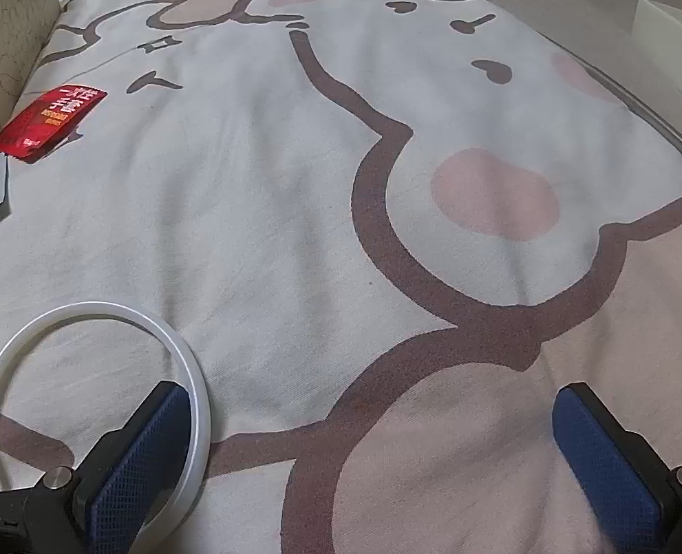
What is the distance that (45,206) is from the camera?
0.15 meters

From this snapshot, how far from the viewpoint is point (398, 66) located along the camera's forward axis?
0.631 ft

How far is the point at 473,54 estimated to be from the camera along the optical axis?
0.651ft

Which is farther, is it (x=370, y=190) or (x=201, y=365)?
(x=370, y=190)

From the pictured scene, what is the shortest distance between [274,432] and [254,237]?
62 mm

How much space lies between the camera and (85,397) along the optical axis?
0.10 meters

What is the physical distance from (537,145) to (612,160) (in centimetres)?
3.4

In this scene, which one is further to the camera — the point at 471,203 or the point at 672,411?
the point at 471,203

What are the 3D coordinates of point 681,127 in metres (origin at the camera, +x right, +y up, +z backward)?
(0.224, 0.099, -0.201)

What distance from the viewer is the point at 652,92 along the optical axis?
225 millimetres

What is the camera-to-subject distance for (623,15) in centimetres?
31.9

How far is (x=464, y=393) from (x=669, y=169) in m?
0.13

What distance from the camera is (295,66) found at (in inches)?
7.74

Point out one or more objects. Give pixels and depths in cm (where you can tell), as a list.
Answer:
- white ring (90,405)
- red packet (49,122): 18.4 cm

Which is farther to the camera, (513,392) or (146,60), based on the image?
(146,60)

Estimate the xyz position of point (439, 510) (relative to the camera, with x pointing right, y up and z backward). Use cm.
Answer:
(2.2, -5.4, -8.5)

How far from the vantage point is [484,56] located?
0.20 metres

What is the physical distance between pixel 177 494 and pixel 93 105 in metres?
0.21
